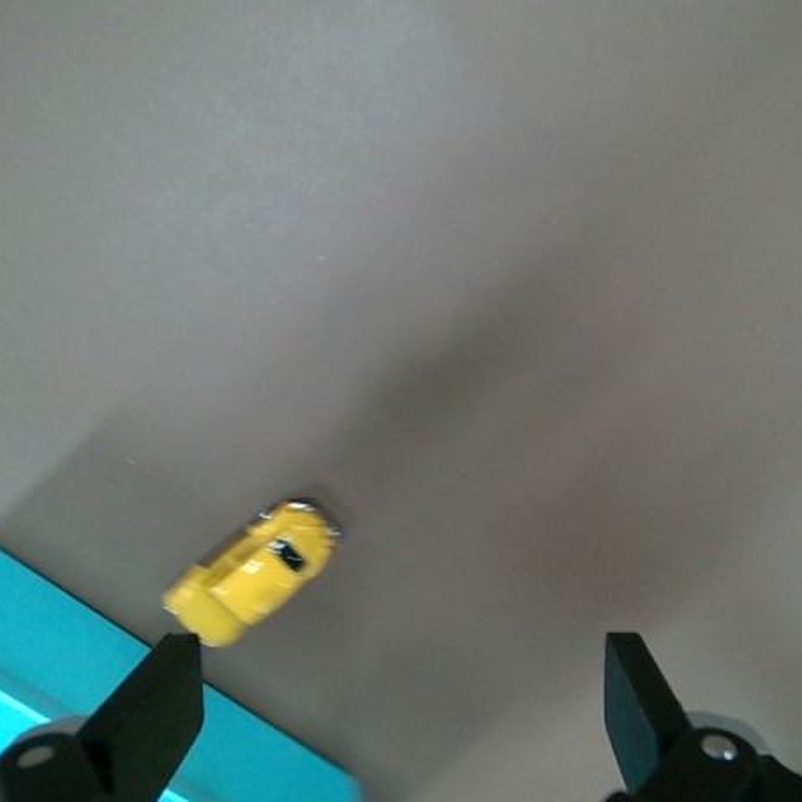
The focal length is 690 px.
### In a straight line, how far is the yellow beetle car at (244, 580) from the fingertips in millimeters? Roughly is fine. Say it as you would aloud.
Two hundred sixty-one millimetres

